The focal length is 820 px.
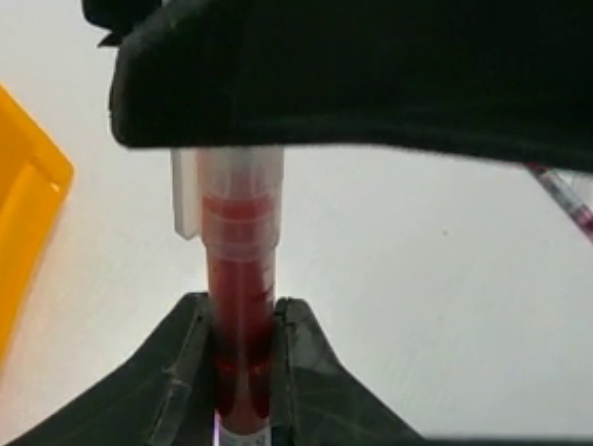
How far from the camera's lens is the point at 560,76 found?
0.306 feet

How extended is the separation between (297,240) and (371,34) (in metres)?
0.360

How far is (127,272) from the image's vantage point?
0.404 metres

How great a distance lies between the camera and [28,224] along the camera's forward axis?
14.22 inches

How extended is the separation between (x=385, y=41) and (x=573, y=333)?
1.360 feet

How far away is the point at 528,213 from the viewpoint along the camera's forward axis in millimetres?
500

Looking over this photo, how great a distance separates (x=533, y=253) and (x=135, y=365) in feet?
1.342

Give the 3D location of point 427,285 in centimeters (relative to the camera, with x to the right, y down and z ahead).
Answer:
(7.2, 3.4, 45.2)

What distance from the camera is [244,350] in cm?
12.9

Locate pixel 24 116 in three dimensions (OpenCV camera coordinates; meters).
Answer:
(-0.120, -0.047, 0.360)

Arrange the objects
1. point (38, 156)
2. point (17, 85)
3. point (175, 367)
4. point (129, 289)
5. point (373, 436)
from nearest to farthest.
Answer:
point (373, 436) < point (175, 367) < point (38, 156) < point (129, 289) < point (17, 85)

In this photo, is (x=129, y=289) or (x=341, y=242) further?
(x=341, y=242)

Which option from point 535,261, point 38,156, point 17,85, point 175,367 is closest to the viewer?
point 175,367

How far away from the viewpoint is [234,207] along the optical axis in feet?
0.361

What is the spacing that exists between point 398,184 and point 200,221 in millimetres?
375

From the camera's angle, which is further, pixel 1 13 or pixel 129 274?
pixel 1 13

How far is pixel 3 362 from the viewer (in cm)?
36.4

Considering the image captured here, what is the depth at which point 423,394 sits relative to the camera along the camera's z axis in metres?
0.418

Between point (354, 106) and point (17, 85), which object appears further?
point (17, 85)

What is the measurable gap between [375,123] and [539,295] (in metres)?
0.404

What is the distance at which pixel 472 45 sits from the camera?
0.286ft

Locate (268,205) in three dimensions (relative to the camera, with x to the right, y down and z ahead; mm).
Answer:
(-4, -2, 112)

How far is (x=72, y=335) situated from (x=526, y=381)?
23.6 centimetres
